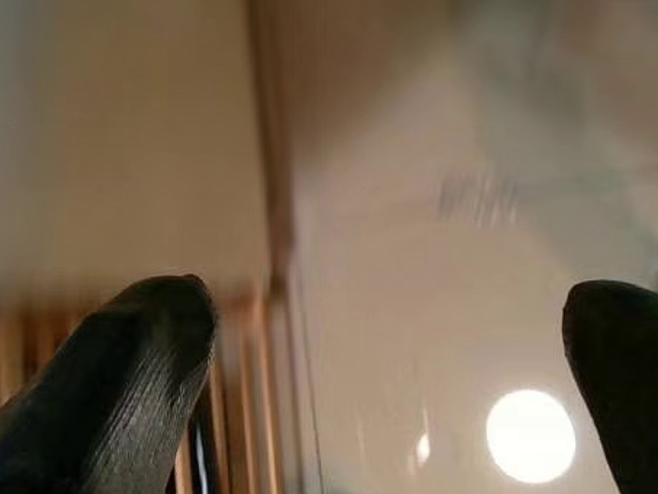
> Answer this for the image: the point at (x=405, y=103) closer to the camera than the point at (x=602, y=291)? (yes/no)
No.
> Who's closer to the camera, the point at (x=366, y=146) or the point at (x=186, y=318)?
The point at (x=186, y=318).
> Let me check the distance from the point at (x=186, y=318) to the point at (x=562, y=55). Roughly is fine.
Roughly 0.87 m.
